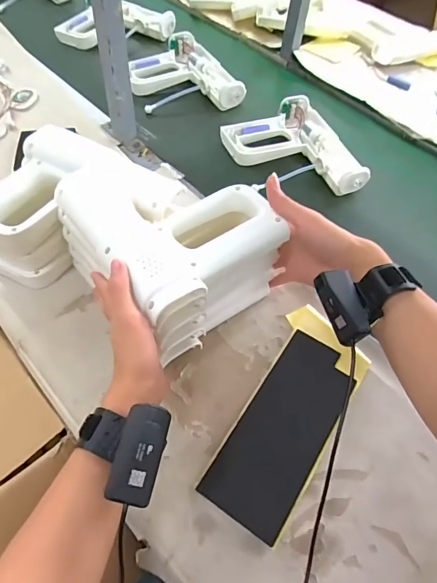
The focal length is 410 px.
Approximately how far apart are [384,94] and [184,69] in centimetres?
40.6

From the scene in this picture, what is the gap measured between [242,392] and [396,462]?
0.591 feet

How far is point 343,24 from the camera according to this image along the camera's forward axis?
932 mm

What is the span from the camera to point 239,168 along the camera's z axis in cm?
71.5

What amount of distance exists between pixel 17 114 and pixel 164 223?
494 millimetres

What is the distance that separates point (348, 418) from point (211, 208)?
0.940 feet

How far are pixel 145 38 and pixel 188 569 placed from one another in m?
1.00

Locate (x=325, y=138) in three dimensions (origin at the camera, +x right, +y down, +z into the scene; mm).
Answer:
(184, -261, 707)

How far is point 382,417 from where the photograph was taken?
47.3cm

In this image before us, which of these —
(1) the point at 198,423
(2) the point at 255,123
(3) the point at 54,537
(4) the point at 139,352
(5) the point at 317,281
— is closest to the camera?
(3) the point at 54,537

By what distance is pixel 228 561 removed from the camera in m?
0.39

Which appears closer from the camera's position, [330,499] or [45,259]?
[330,499]

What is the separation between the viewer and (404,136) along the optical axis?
77.8cm

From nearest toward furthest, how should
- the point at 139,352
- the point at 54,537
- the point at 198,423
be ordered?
1. the point at 54,537
2. the point at 139,352
3. the point at 198,423

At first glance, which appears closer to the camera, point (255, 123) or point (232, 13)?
point (255, 123)

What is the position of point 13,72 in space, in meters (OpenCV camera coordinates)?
(-0.405, -0.433, 0.819)

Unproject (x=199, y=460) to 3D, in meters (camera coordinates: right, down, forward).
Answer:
(-0.020, 0.181, 0.442)

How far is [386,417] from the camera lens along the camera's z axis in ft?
1.55

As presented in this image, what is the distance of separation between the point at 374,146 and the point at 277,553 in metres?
0.70

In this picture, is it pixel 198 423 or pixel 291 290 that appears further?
pixel 291 290

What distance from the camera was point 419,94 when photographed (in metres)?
0.83

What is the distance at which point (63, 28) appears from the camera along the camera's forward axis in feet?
3.00

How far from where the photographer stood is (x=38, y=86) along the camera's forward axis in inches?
31.42
